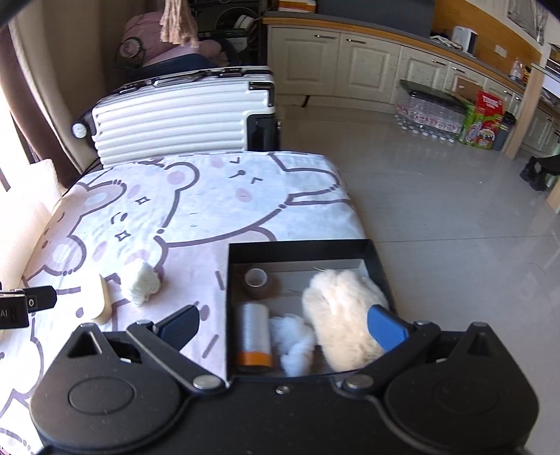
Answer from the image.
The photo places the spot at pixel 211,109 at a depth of 52.0 cm.
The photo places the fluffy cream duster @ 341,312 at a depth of 28.2 cm.
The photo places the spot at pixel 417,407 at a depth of 4.3 cm.
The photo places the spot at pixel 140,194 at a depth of 50.7 cm.
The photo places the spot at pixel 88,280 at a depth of 33.3 cm.
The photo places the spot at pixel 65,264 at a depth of 37.7 cm.
